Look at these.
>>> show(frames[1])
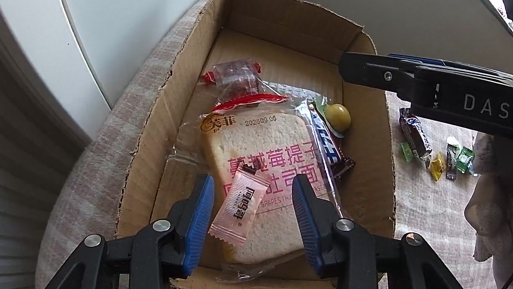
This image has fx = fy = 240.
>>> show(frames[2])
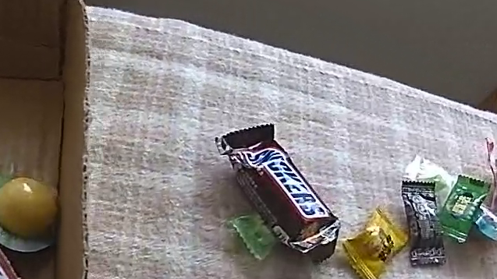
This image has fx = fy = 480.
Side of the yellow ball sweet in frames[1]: right.
